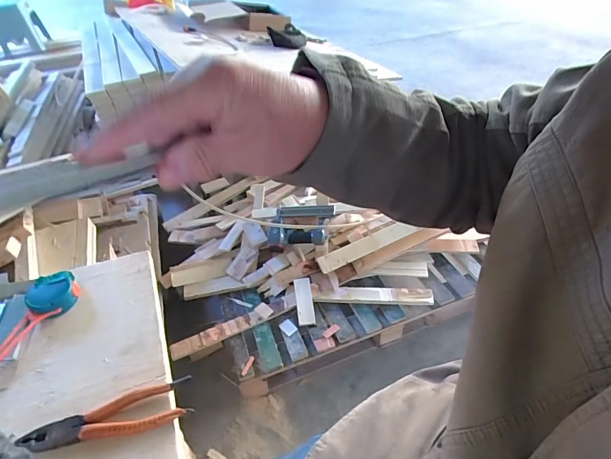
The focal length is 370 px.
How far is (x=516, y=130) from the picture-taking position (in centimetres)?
29.5

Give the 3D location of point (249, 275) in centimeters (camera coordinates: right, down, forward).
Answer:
(-18.2, 15.0, 121.1)

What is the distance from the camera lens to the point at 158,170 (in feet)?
0.76

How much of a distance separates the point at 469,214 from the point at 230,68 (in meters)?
0.26

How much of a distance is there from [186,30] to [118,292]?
6.461 ft

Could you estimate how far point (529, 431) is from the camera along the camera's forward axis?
22.0 cm

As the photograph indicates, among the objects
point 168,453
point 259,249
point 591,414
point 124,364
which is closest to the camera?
point 591,414

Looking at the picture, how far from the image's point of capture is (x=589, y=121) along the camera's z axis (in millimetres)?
233

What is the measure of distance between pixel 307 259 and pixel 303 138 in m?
1.00

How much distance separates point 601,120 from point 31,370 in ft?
2.19

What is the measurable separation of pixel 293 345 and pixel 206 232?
0.54 m

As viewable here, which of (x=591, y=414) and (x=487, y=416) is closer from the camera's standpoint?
(x=591, y=414)

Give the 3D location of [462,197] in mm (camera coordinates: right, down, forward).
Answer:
(141, -29, 335)

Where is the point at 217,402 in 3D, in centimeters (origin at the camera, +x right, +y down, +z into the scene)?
(-25.0, 49.0, 105.8)

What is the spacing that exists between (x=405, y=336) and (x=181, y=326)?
0.73 m

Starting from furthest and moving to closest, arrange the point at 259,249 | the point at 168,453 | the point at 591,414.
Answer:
the point at 259,249 → the point at 168,453 → the point at 591,414

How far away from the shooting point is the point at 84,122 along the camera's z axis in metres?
2.07

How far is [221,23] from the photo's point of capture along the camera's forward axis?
2.47 metres

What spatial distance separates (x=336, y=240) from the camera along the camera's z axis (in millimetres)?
1243

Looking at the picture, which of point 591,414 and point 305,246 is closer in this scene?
point 591,414

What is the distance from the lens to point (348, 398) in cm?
102.8

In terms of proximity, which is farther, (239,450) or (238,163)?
(239,450)

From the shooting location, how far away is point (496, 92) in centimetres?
240.9
